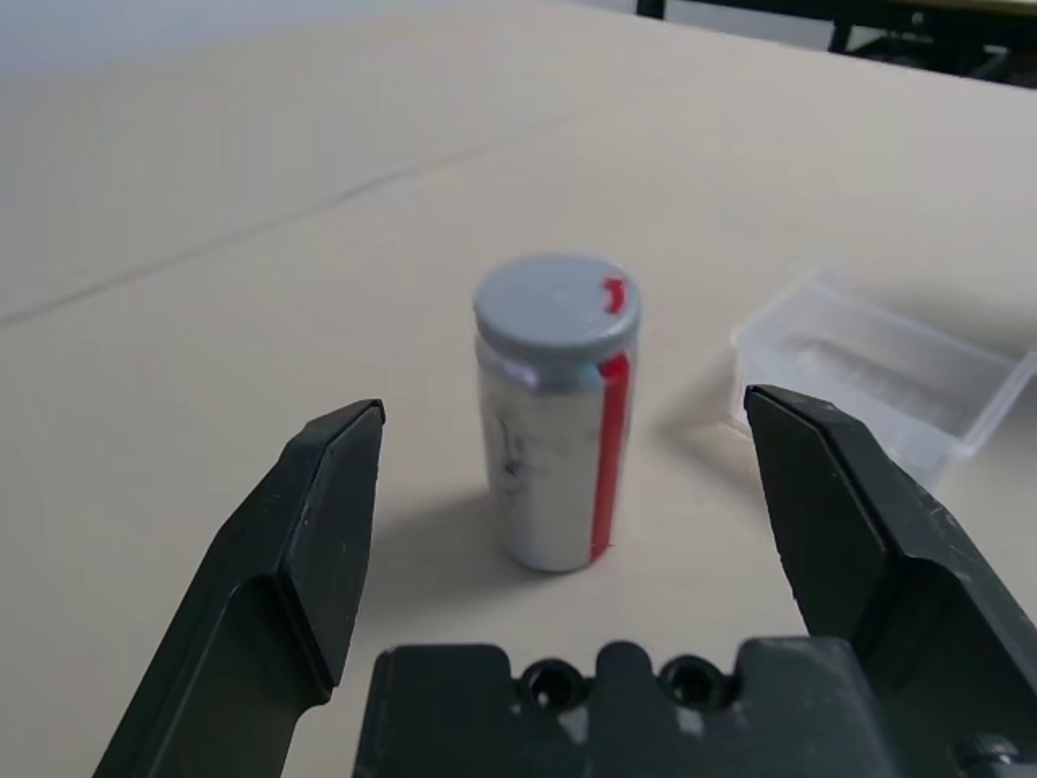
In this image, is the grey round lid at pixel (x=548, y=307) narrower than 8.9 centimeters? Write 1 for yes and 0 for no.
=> 1
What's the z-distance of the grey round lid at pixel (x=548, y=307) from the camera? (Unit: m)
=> roughly 0.179 meters
